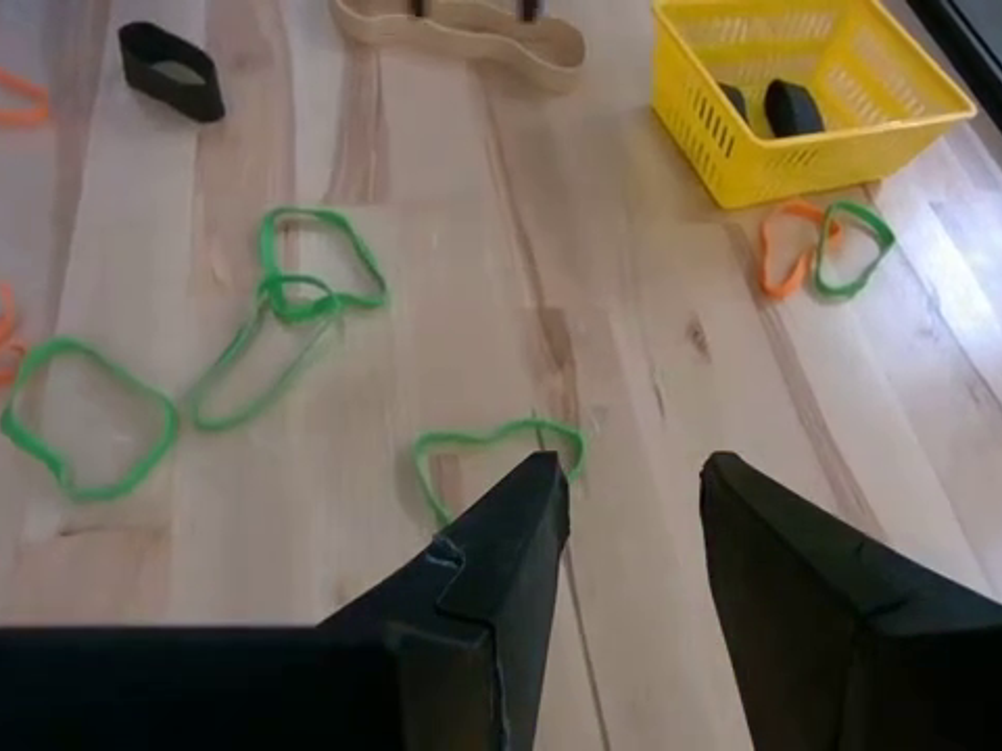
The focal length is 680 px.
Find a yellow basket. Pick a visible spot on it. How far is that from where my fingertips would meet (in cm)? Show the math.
Where the fingertips would meet: at (645, 485), depth ≈ 10.9 cm
Yellow basket: at (829, 44), depth ≈ 41.8 cm
Ahead = object depth − fingertip depth = 41.8 − 10.9 = 30.9 cm
Right of the fingertips ≈ 14.5 cm
Down from the fingertips ≈ -22.0 cm
Distance = √(ahead² + right² + down²) = √(30.9² + 14.5² + (-22.0)²) = 40.6 cm
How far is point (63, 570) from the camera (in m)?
0.215
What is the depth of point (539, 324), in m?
0.302
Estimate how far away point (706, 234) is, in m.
0.352
